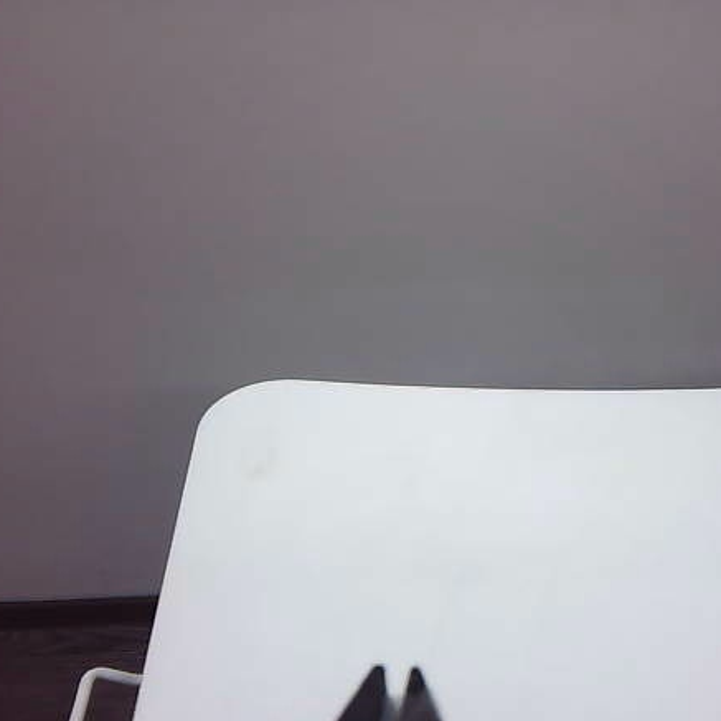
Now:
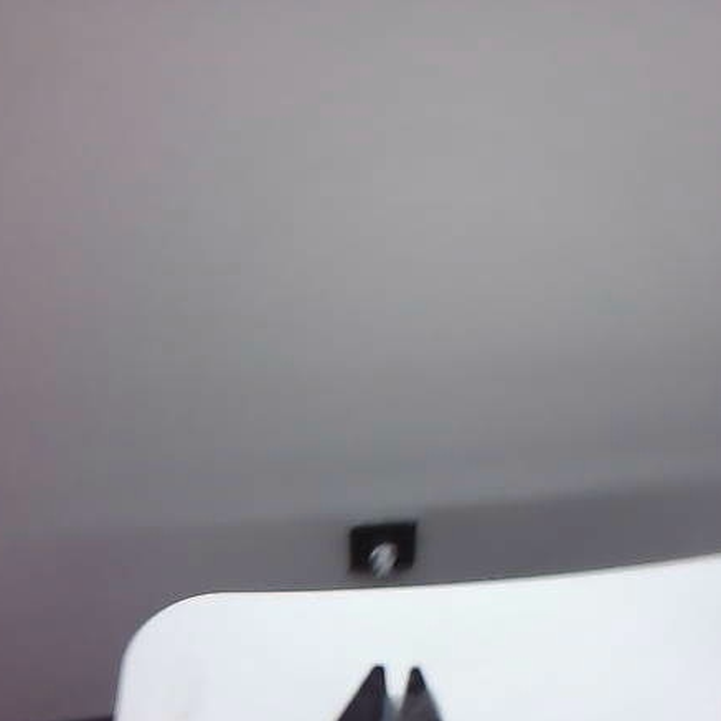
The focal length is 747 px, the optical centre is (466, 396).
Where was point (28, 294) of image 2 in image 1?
[115, 117]
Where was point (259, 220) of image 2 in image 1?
[346, 44]
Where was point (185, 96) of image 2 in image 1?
out of view
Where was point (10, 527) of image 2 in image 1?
[91, 373]
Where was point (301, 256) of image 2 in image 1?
[386, 89]
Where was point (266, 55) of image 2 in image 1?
out of view
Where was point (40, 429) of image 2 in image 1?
[122, 269]
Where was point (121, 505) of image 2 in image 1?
[197, 359]
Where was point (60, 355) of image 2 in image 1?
[143, 187]
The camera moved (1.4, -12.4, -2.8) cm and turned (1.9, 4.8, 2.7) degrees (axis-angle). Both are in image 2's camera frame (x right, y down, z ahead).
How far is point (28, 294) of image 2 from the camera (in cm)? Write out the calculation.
Match in image 1: (115, 117)
Lens distortion: small
With the camera's turn undone = (115, 117) rotated by (-1.9, -4.8, -2.7) degrees = (27, 152)
Shift in y = 152 - 294 = -142 px
Pixels from centre = 152 - 396 = -244 px
Depth = (focal length * move down - pixels from centre * move ahead) / shift = (747 * (-12.4) - (-244) * (-2.8)) / (-142) = (-9262.8 - 683.2) / (-142) = -9946 / (-142) = 70.0 cm
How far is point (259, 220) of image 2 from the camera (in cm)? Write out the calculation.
Match in image 1: (346, 44)
Lens distortion: small
With the camera's turn undone = (346, 44) rotated by (-1.9, -4.8, -2.7) degrees = (267, 75)
Shift in y = 75 - 220 = -145 px
Pixels from centre = 75 - 396 = -321 px
Depth = (focal length * move down - pixels from centre * move ahead) / shift = (747 * (-12.4) - (-321) * (-2.8)) / (-145) = (-9262.8 - 898.8) / (-145) = -10161.6 / (-145) = 70.1 cm
